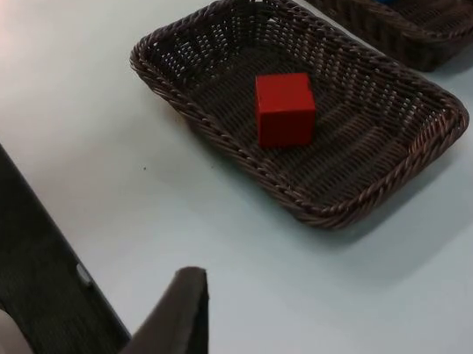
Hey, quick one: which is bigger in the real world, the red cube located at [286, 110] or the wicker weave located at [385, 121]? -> The wicker weave.
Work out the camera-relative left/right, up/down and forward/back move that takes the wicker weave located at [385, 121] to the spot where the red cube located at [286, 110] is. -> 10.2 centimeters left, then 0.7 centimeters up, then 4.7 centimeters back.
